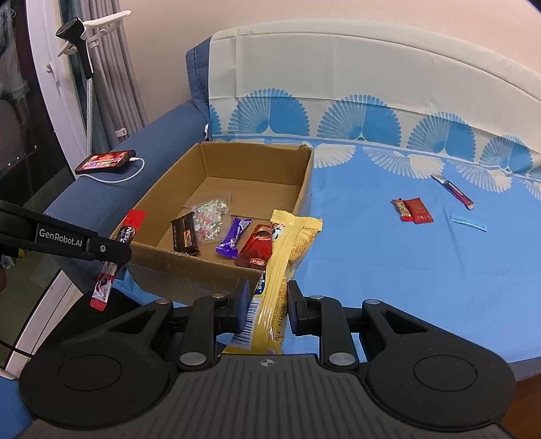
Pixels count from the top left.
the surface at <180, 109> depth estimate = 762 mm
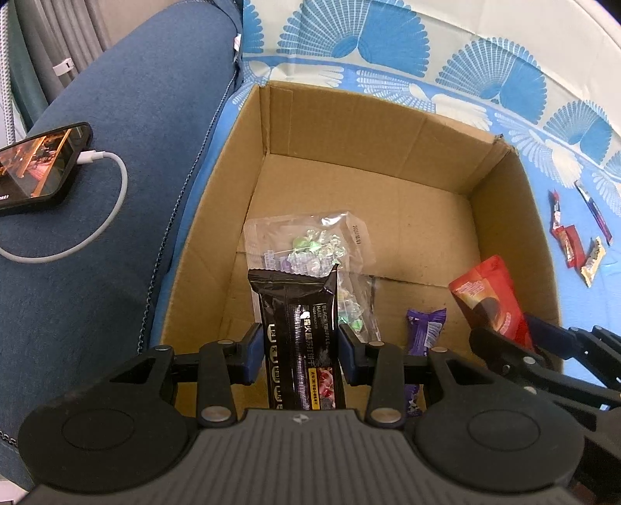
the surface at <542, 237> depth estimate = 191 mm
